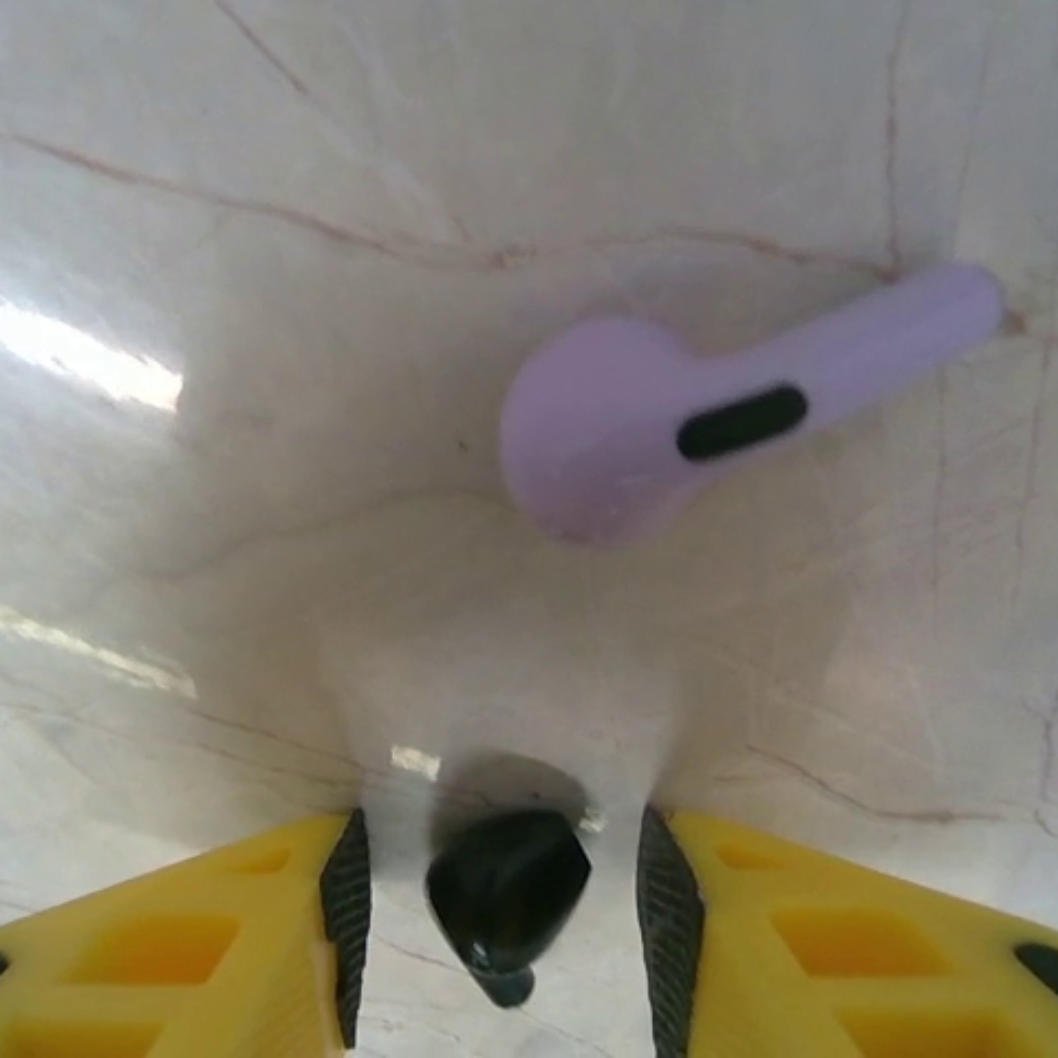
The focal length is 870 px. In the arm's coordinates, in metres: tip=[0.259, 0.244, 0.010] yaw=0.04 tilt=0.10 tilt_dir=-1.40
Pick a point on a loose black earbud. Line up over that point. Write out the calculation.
Loose black earbud: pixel (510, 887)
Going straight down, the gripper lands at: (503, 858)
Error right in the image ≈ 0.001 m
Error up in the image ≈ 0.006 m, after correcting for the viewing angle (in raw pixels, the point is below the landing spot)
Image right, in the arm's axes = (cos(yaw), sin(yaw)) = (cos(0.04), sin(0.04)) = (0.999, 0.040)
Image up, in the arm's axes = (-sin(yaw), cos(yaw)) = (-0.040, 0.999)
Move = error right × image right + error up × image up = 0.001 × (0.999, 0.040) + 0.006 × (-0.040, 0.999) = (0.001, 0.006) m
Target = tip + move = (0.259, 0.244) + (0.001, 0.006) = (0.260, 0.250) m
Length of the move = √(0.001² + 0.006²) = 0.006 m
Lined up before the move (within 0.02 m)? 0.006 < 0.02, so yes
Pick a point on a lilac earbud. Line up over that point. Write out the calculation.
Lilac earbud: pixel (677, 433)
Going straight down, the gripper lands at: (503, 858)
Error right in the image ≈ 0.010 m
Error up in the image ≈ 0.058 m
Image right, in the arm's axes = (cos(yaw), sin(yaw)) = (cos(0.04), sin(0.04)) = (0.999, 0.040)
Image up, in the arm's axes = (-sin(yaw), cos(yaw)) = (-0.040, 0.999)
Move = error right × image right + error up × image up = 0.010 × (0.999, 0.040) + 0.058 × (-0.040, 0.999) = (0.008, 0.058) m
Target = tip + move = (0.259, 0.244) + (0.008, 0.058) = (0.267, 0.302) m
Length of the move = √(0.008² + 0.058²) = 0.059 m
Lined up before the move (within 0.02 m)? 0.059 ≥ 0.02, so no
